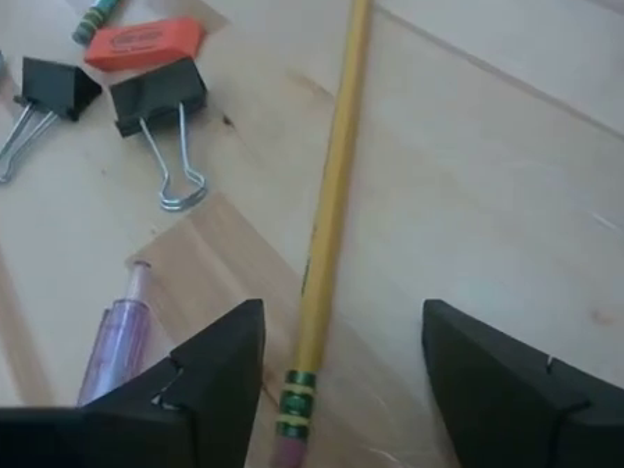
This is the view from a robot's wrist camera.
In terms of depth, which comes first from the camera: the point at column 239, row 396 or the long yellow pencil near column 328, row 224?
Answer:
The point at column 239, row 396.
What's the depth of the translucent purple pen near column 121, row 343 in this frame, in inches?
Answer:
4.5 in.
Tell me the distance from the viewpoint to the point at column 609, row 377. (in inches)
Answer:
3.8 in.
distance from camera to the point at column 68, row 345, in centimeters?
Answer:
12.5 cm.
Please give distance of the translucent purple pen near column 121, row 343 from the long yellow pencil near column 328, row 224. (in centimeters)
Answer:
6.3 cm.
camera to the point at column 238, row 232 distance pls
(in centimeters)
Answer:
13.2 cm.
